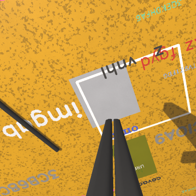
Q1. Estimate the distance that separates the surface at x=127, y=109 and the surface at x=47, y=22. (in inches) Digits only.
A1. 5

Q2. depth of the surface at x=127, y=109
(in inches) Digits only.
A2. 8

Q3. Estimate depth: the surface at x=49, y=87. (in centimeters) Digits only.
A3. 20

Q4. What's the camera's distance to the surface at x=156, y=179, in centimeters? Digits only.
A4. 27

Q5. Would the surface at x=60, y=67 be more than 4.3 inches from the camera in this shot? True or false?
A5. true

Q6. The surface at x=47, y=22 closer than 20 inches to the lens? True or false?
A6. true

